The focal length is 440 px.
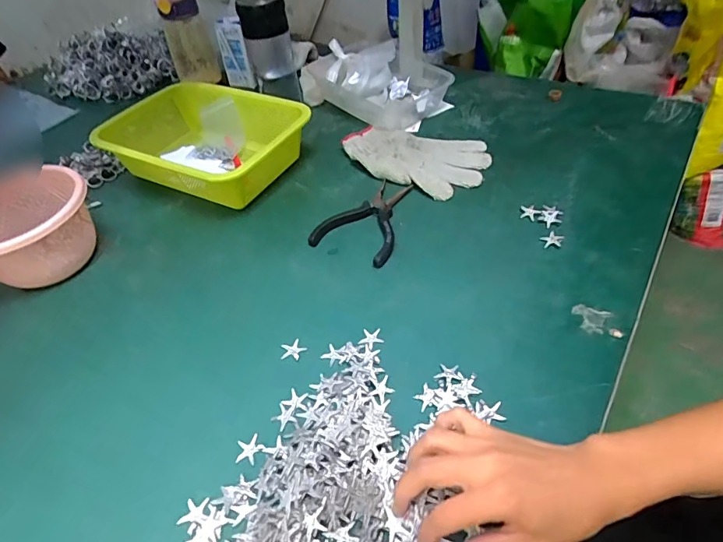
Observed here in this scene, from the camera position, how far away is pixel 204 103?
0.703 meters

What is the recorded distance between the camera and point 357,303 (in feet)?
1.508

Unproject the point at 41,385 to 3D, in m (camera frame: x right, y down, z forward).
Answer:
(-0.304, 0.109, 0.423)

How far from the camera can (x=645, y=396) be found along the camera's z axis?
1.127 meters

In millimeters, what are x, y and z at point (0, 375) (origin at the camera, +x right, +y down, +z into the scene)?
(-349, 101, 429)

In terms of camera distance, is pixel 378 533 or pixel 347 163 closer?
pixel 378 533

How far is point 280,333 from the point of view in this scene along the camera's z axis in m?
0.439

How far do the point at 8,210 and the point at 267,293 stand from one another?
0.343m

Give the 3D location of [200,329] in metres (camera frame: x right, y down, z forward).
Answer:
(-0.166, 0.060, 0.459)

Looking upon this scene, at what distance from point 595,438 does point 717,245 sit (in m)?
1.605

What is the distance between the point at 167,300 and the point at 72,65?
2.356 ft

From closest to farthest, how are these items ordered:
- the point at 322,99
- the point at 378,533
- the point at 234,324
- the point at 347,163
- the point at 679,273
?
1. the point at 378,533
2. the point at 234,324
3. the point at 347,163
4. the point at 322,99
5. the point at 679,273

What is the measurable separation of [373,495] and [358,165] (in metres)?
0.438

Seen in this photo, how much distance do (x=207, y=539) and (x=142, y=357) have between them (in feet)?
0.644

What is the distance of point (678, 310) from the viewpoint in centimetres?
134.7

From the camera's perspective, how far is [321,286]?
0.482 metres

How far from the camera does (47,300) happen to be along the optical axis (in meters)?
0.501

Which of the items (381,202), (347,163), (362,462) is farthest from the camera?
(347,163)

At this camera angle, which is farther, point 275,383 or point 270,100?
point 270,100

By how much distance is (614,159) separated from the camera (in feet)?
1.952

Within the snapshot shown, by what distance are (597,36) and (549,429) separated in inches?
57.67

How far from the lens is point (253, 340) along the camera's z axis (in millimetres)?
439

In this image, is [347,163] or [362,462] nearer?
[362,462]
